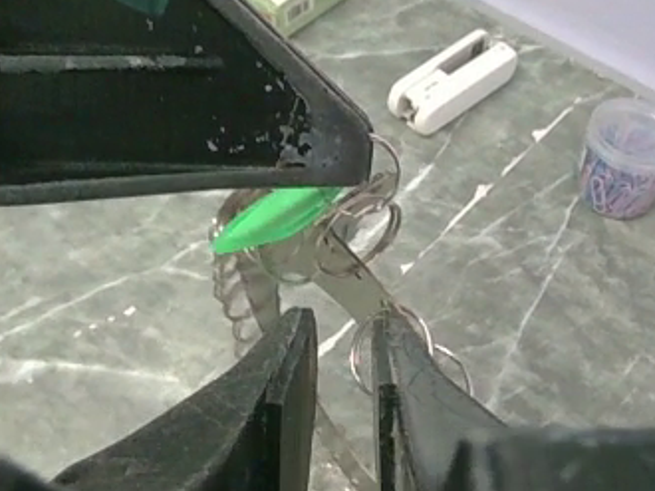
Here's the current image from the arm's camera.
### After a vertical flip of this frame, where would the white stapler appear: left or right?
right

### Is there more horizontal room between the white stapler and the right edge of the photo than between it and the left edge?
no

